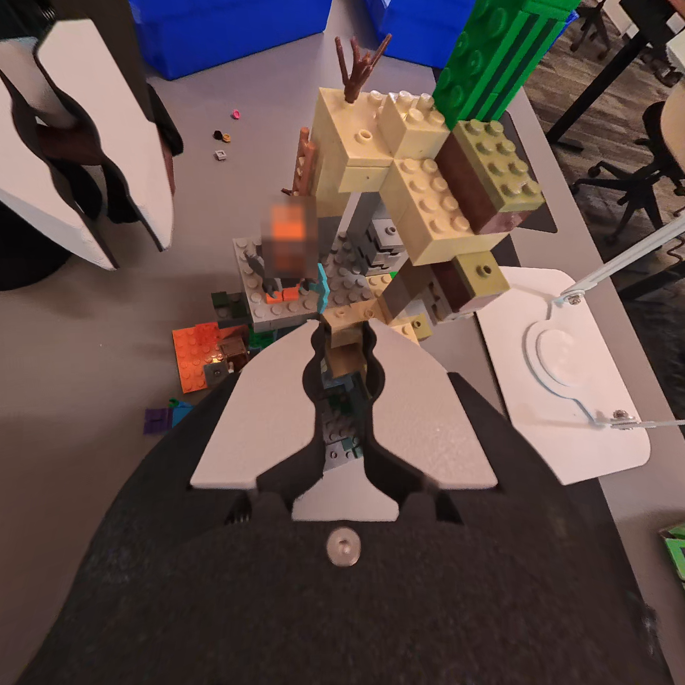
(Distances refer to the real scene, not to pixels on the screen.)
| distance between the spot at pixel x=498, y=193 and the spot at pixel x=194, y=683 | 114 mm |
| farther from viewpoint the spot at pixel x=79, y=135 vs the spot at pixel x=87, y=94 | the spot at pixel x=79, y=135 |
| viewer distance to the spot at pixel x=498, y=193 | 81 mm |
| the spot at pixel x=194, y=683 depth from viewpoint | 37 mm |
| lens-to-spot at pixel x=342, y=197 distance | 123 mm |
| which farther the spot at pixel x=677, y=444 or the spot at pixel x=243, y=449 | the spot at pixel x=677, y=444 |
